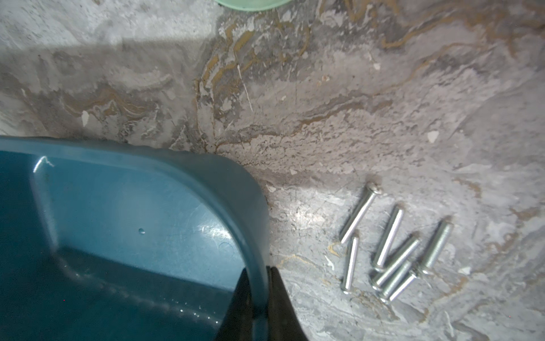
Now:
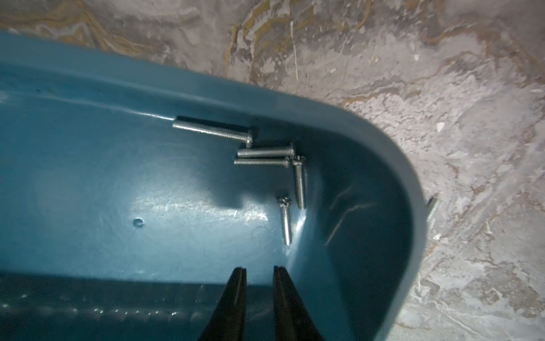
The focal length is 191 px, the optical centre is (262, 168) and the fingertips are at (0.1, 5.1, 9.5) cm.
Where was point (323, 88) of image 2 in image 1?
[277, 115]
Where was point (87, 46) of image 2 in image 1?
[116, 113]
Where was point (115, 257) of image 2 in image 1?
[130, 254]
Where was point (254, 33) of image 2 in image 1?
[210, 81]
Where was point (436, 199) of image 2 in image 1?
[447, 223]
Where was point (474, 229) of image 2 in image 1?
[534, 267]
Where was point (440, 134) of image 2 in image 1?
[435, 145]
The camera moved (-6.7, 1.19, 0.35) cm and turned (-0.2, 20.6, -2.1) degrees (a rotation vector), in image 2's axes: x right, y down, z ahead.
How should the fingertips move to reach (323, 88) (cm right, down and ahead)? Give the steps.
Same point in image 1: (277, 115)
Lens distortion: small
Corrected for the turn = (277, 115) rotated by (0.2, -20.6, 2.1) degrees = (209, 112)
Parallax in x = 209 - 323 = -114 px
Pixels from centre = 209 - 262 = -53 px
Depth = (focal length · move right - pixels from centre · move ahead) / parallax = (191 · (-6.7) - (-53) · 0.35) / (-114) = (-1279.7 - (-18.55)) / (-114) = -1261.15 / (-114) = 11.1 cm
Right of the camera ≈ 3.6 cm
Down from the camera ≈ -4.3 cm
Offset = (right, down, depth) - fingertips = (3.6, -4.3, 11.1) - (0.1, 5.1, 9.5) = (3.5, -9.4, 1.6) cm
Would closing now pinch that exact spot? no
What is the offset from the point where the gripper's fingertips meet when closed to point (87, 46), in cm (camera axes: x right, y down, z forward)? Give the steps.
Same point in image 1: (116, 113)
Lens distortion: small
Corrected for the turn = (116, 113) rotated by (0.2, -20.6, 2.1) degrees = (-40, 75)
Parallax in x = -40 - 87 = -127 px
Pixels from centre = -40 - 262 = -302 px
Depth = (focal length · move right - pixels from centre · move ahead) / parallax = (191 · (-6.7) - (-302) · 0.35) / (-127) = (-1279.7 - (-105.7)) / (-127) = -1174 / (-127) = 9.2 cm
Right of the camera ≈ -8.4 cm
Down from the camera ≈ -5.5 cm
Offset = (right, down, depth) - fingertips = (-8.4, -5.5, 9.2) - (0.1, 5.1, 9.5) = (-8.5, -10.6, -0.3) cm
Would closing now pinch that exact spot? no
